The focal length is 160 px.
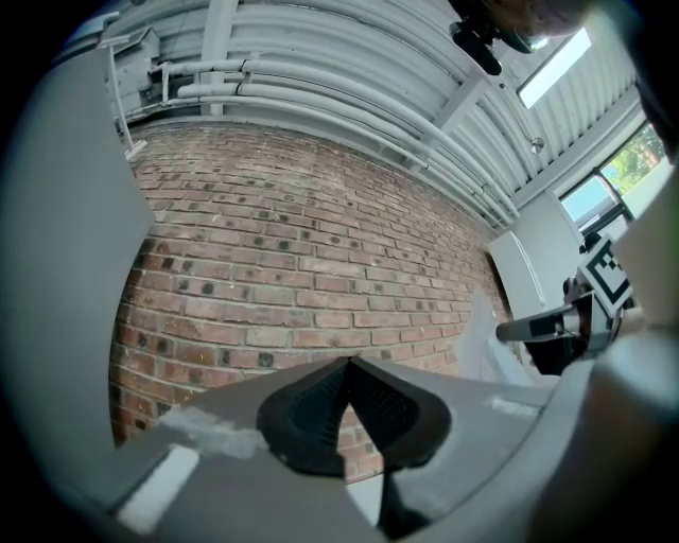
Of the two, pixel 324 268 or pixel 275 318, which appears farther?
pixel 324 268

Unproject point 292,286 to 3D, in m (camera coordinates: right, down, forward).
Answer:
(-0.154, 0.037, 0.462)

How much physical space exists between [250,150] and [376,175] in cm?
77.6

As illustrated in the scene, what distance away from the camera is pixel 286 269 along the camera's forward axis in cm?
47.8

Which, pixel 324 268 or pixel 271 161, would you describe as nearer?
pixel 324 268

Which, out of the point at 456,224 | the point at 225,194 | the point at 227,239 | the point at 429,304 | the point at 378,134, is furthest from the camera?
the point at 456,224

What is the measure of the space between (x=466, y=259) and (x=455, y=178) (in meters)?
0.876

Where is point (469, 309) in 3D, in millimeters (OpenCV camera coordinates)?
(711, 196, 761)

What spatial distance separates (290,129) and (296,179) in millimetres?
667

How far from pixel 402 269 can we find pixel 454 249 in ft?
1.943

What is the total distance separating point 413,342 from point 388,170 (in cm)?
121.3

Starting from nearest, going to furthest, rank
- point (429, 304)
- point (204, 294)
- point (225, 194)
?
1. point (204, 294)
2. point (225, 194)
3. point (429, 304)

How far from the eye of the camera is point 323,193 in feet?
2.255

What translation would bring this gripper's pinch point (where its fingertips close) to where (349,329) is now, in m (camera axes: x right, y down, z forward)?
(0.009, 0.115, 0.365)

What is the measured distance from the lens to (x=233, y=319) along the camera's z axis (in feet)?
1.185

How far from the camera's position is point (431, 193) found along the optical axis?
124.5 cm

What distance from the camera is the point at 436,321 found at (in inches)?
24.49

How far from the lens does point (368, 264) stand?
607mm

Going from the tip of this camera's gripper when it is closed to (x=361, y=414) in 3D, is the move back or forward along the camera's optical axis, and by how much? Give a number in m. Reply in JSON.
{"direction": "back", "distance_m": 0.025}

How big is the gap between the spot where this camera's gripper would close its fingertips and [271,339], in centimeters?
35.6

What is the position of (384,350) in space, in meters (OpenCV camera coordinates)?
(0.132, 0.248, 0.484)

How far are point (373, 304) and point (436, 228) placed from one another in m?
0.792

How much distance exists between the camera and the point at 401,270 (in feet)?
2.173

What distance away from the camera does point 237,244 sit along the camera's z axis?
1.465ft

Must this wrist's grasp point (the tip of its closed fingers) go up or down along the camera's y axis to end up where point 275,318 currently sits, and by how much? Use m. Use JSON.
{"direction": "down", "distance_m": 0.066}

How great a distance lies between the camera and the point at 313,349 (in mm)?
411
